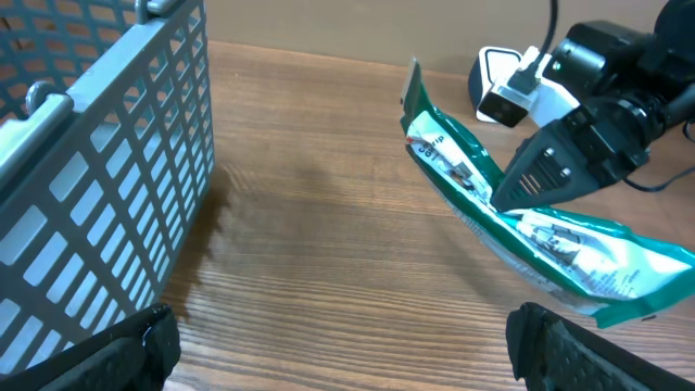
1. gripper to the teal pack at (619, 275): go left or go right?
Right.
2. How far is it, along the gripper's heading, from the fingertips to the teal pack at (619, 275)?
About 0.137m.
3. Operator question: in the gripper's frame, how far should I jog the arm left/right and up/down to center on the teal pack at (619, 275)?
0.202m right and 0.095m down.
